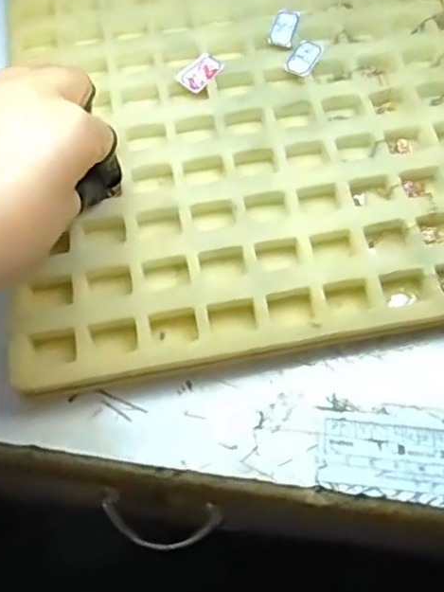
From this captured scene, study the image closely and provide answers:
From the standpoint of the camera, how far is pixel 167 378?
0.297 meters

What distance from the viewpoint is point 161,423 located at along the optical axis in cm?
29.1

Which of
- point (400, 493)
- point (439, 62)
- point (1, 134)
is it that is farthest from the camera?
point (439, 62)

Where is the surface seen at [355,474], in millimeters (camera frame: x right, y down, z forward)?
(54, 70, 281)

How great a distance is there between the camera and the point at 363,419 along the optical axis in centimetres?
28.9

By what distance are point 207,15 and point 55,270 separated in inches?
6.99

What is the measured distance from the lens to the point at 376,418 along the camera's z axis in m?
0.289

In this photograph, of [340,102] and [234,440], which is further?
[340,102]

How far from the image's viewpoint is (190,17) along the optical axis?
1.202 feet

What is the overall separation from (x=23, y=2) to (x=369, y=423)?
0.296 m

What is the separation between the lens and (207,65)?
1.128ft

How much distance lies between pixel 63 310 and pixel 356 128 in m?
0.168

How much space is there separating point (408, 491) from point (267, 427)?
0.198 ft

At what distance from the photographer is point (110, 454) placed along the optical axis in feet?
0.937

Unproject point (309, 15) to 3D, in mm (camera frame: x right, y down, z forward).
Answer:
(51, -162, 365)

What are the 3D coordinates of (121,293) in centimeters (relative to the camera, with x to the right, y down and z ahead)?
(-4.4, -0.2, 29.7)

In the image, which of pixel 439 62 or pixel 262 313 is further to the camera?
pixel 439 62

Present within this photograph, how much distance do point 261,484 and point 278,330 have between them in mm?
61

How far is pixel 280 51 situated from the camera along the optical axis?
0.350 meters

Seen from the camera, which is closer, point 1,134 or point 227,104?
point 1,134

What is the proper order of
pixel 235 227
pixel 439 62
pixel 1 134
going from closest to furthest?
pixel 1 134 → pixel 235 227 → pixel 439 62

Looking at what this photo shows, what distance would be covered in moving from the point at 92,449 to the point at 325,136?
0.598ft

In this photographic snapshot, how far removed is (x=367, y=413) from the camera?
0.290 m
